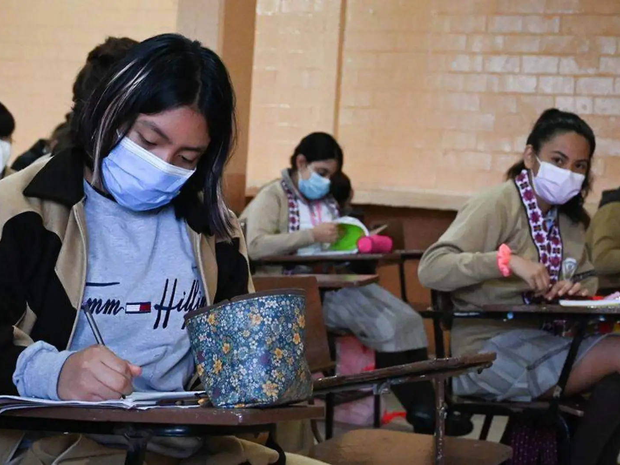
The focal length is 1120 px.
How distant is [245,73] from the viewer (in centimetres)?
570

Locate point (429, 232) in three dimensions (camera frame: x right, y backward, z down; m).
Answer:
(0.81, -7.59, 0.00)

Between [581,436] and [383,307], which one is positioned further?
[383,307]

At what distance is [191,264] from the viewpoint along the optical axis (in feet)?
6.82

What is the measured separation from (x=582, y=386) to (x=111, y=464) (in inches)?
85.6

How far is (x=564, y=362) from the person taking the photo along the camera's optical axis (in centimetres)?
355

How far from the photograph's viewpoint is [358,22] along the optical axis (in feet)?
25.4

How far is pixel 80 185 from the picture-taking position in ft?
6.39

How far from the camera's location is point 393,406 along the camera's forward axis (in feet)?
19.0

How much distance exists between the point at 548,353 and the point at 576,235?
0.57 metres

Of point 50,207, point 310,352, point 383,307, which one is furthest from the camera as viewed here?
point 383,307

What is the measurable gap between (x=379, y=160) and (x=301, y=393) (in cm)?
624

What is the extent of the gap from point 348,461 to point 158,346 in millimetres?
841

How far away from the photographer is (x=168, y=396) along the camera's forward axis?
1755 mm

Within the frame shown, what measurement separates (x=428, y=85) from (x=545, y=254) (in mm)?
3968

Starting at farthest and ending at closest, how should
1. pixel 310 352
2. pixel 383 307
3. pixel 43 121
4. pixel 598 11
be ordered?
1. pixel 43 121
2. pixel 598 11
3. pixel 383 307
4. pixel 310 352

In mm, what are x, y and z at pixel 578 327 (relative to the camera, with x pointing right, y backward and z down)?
(818, -3430, 290)

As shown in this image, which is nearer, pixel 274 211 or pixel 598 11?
pixel 274 211

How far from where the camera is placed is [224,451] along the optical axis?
6.22 ft

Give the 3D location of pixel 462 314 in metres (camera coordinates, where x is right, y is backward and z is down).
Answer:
(0.47, -3.48, 0.25)

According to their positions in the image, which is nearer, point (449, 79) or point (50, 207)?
point (50, 207)

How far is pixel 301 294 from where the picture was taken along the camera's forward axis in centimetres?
164

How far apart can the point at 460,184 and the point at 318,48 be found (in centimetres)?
135
